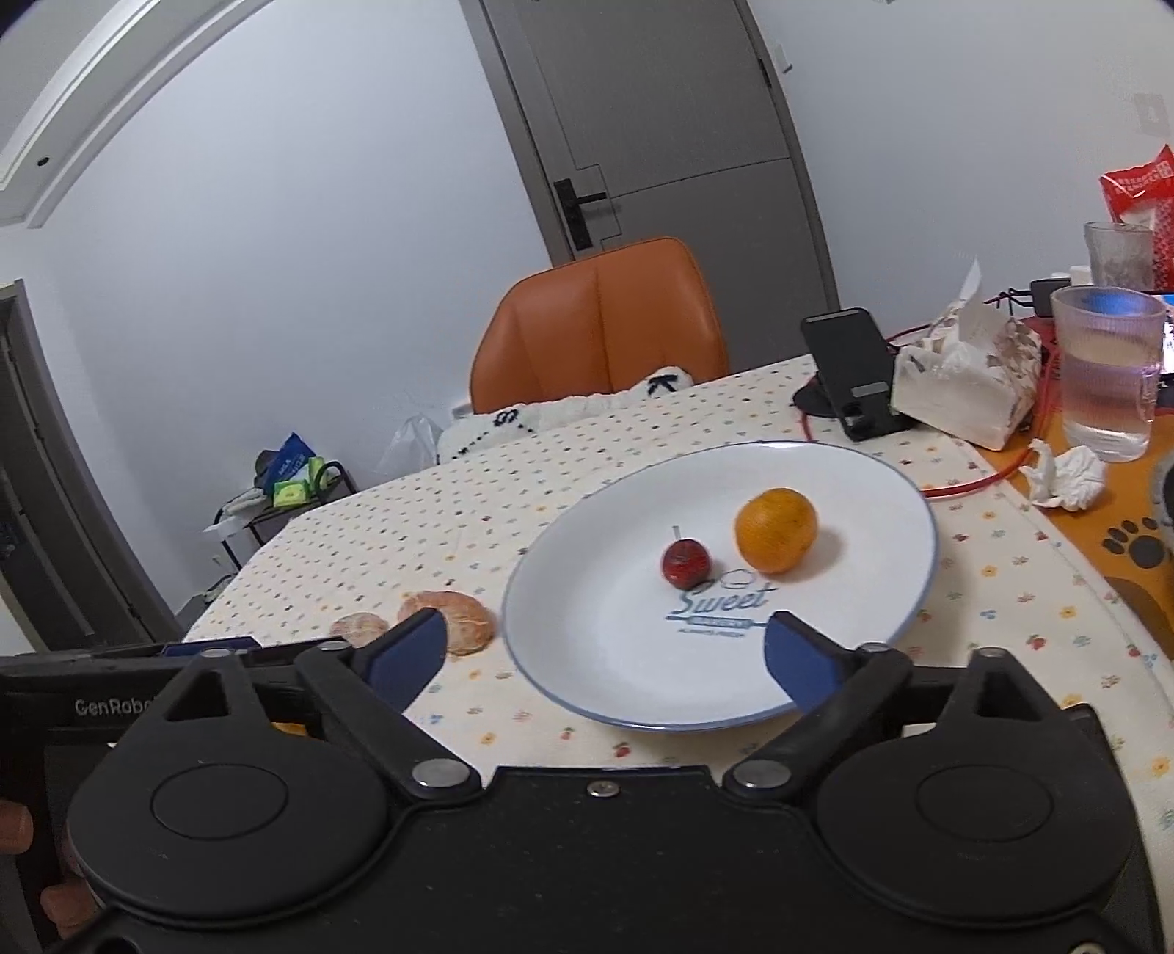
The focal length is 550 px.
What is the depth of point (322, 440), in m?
1.896
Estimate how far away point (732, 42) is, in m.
1.290
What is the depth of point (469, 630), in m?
0.294
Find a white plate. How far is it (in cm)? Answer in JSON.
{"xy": [621, 647], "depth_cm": 25.4}
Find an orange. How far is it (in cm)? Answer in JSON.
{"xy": [776, 528], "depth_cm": 24.5}
